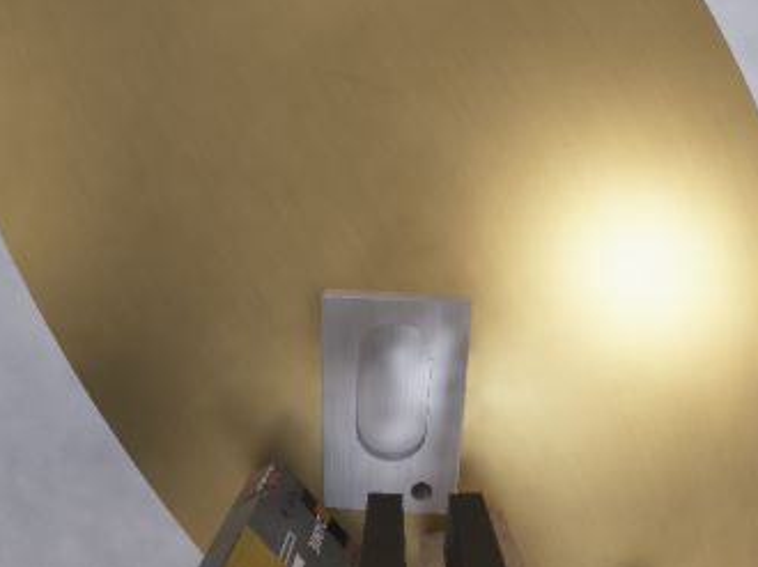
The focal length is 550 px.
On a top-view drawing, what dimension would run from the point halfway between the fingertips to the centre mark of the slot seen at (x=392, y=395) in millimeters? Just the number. 22
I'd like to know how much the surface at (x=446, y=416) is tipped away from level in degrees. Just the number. 0
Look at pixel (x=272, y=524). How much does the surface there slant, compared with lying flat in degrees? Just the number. 90
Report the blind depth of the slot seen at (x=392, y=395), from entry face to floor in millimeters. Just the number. 5
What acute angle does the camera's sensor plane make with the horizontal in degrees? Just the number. 10
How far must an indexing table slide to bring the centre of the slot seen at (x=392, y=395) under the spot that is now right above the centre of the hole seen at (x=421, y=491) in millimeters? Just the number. 34
